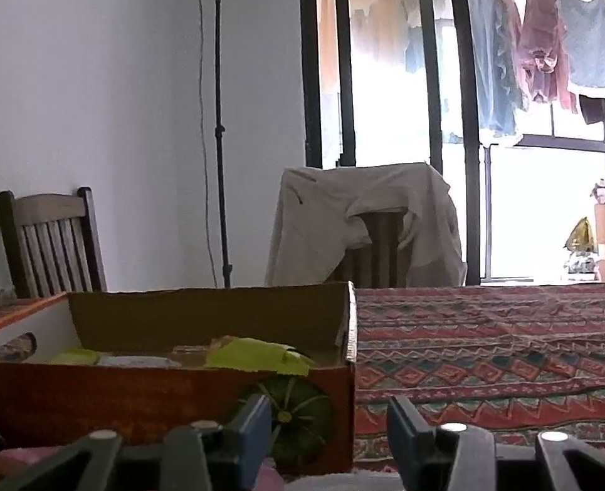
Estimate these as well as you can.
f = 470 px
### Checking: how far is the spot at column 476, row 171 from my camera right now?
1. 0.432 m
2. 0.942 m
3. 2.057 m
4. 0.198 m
3. 2.057 m

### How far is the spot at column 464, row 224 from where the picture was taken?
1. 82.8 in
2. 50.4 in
1. 82.8 in

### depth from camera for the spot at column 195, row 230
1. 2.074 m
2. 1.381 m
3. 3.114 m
1. 2.074 m

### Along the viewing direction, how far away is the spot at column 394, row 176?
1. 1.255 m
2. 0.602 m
1. 1.255 m

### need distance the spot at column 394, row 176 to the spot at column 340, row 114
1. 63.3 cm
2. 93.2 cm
2. 93.2 cm

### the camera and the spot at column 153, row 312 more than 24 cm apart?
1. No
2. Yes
2. Yes

